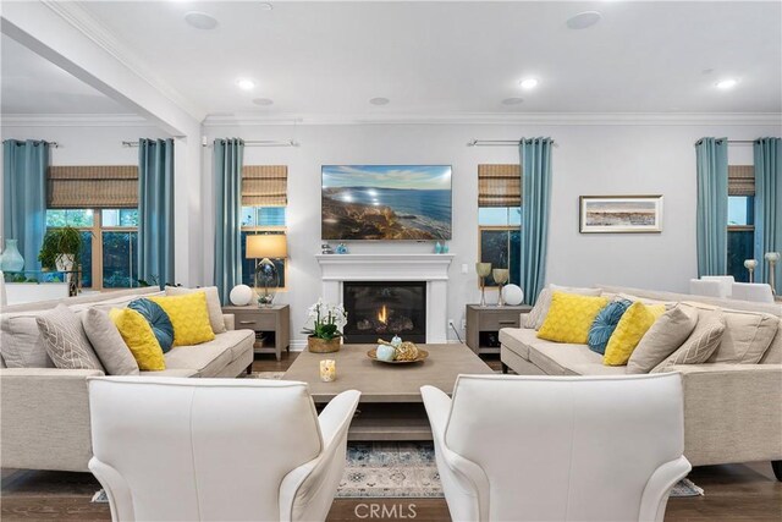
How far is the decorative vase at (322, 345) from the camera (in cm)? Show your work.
Edges: (307, 344), (341, 345)
True size ≈ 26.0 cm
Size in the image = √((341 − 307)² + (345 − 344)²) = 34 px
Focal length ≈ 410 px
Distance = focal length × true size ÷ size in the image = 410 × 26.0 ÷ 34 = 313.5 cm
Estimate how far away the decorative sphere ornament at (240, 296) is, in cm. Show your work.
Edges: (229, 295), (254, 295)
True size ≈ 28.3 cm
Size in the image = 254 − 229 = 25 px
Distance = focal length × true size ÷ size in the image = 410 × 28.3 ÷ 25 = 464.1 cm
